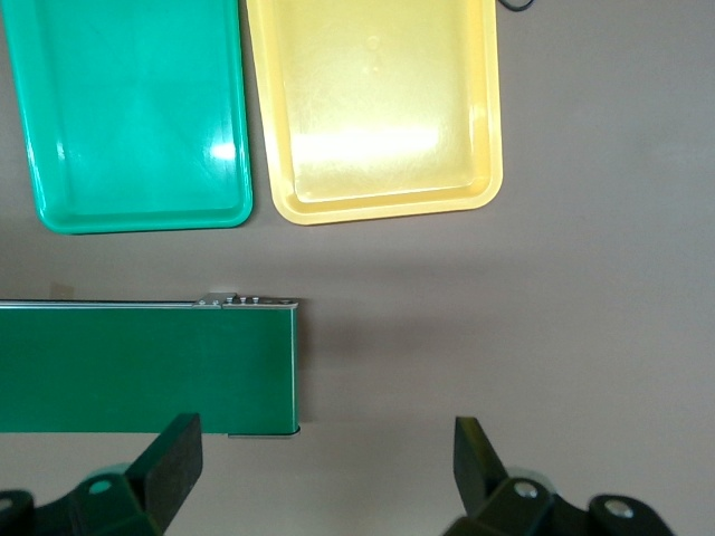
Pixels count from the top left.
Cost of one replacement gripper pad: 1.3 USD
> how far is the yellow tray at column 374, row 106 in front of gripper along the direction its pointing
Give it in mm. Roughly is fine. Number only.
366
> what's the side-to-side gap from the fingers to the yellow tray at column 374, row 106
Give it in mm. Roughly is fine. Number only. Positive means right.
31
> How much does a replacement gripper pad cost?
One replacement gripper pad costs 1.3 USD.
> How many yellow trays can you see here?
There is one yellow tray.
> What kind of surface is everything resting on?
A plain, smooth grey surface
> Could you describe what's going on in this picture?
A green tray and a yellow tray sit side by side at the top of a plain grey surface, both looking empty. Below them on the left is a dark green, box-like object with a metallic edge. Two black gripper fingers reach in from the bottom of the view.
